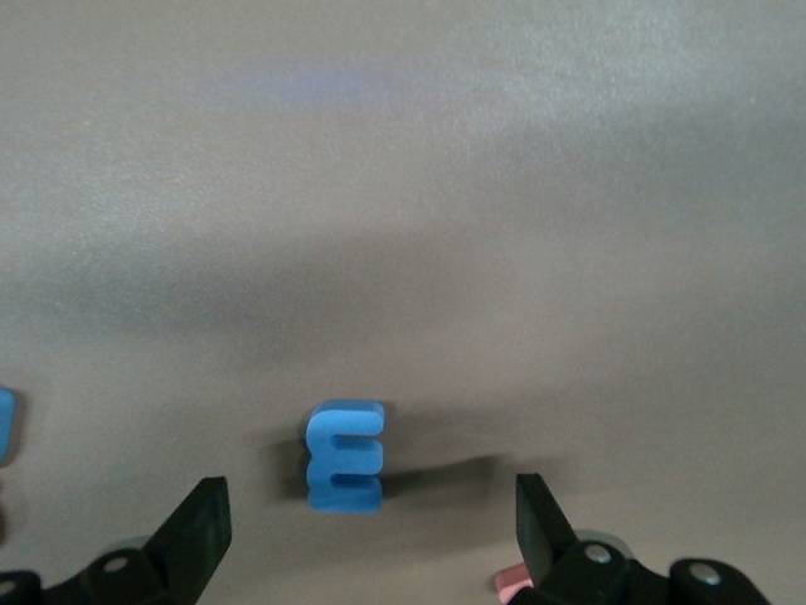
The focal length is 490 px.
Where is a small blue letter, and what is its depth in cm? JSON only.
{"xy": [345, 465], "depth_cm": 15.5}
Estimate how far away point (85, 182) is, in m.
0.142
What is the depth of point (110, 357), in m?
0.154
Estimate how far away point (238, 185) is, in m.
0.142
